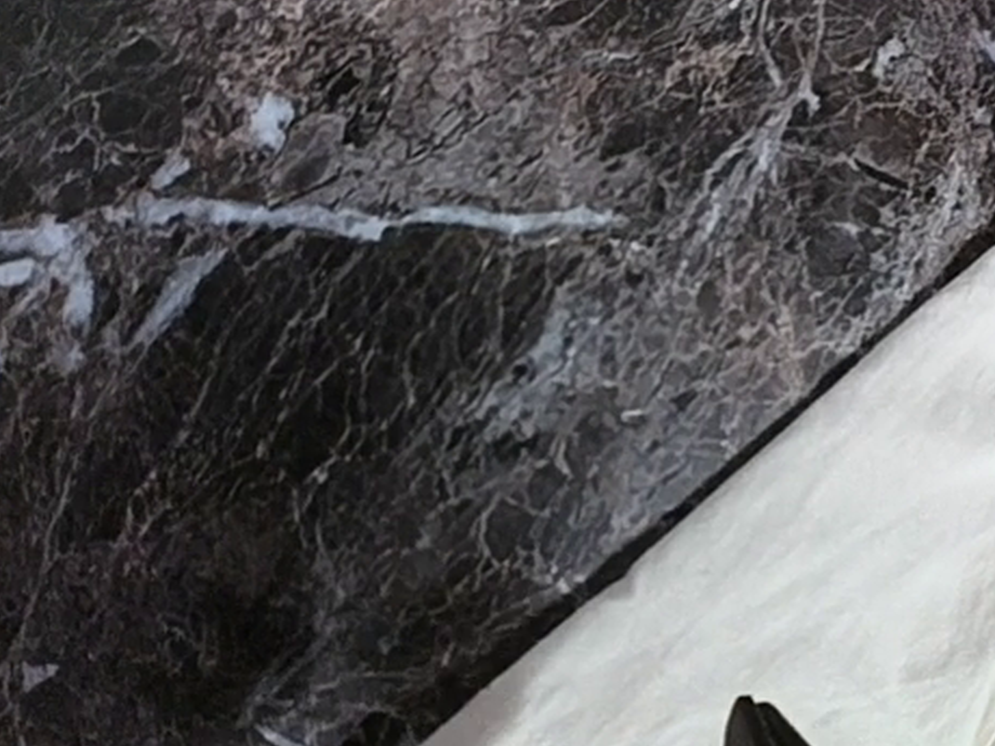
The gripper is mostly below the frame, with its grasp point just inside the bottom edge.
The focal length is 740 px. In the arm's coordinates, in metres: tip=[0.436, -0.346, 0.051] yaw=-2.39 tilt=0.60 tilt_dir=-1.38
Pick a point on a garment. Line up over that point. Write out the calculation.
Garment: pixel (954, 574)
Going straight down, the gripper lands at: (519, 684)
Offset right in the picture ≈ 0.105 m
Offset up in the picture ≈ 0.004 m
Picture right, in the arm's axes = (cos(yaw), sin(yaw)) = (cos(-2.39), sin(-2.39)) = (-0.731, -0.683)
Picture up, in the arm's axes = (-sin(yaw), cos(yaw)) = (0.683, -0.731)
Move = offset right × picture right + offset up × picture up = 0.105 × (-0.731, -0.683) + 0.004 × (0.683, -0.731) = (-0.074, -0.075) m
New position = tip + move = (0.436, -0.346) + (-0.074, -0.075) = (0.362, -0.421) m
Distance to move = √((-0.074)² + (-0.075)²) = 0.105 m
Lined up already (within 0.02 m)? 0.105 ≥ 0.02, so no
